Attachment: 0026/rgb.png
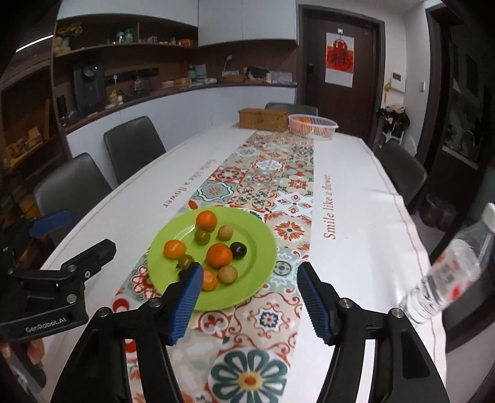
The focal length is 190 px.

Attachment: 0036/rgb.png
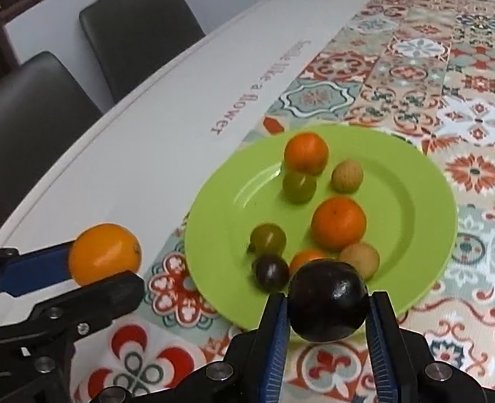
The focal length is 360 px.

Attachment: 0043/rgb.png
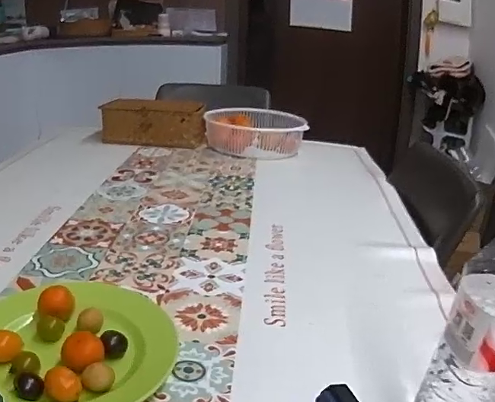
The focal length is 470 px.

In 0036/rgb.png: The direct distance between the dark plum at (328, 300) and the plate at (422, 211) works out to 191 millimetres.
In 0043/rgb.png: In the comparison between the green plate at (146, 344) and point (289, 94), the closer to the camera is the green plate at (146, 344).
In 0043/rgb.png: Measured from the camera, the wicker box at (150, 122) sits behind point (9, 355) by 777 millimetres.
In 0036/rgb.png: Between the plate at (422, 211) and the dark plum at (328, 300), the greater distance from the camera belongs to the plate.
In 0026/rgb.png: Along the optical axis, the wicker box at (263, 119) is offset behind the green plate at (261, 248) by 596 millimetres.
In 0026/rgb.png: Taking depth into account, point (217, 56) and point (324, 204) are 2268 millimetres apart.
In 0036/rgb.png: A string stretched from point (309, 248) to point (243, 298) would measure 68 millimetres.
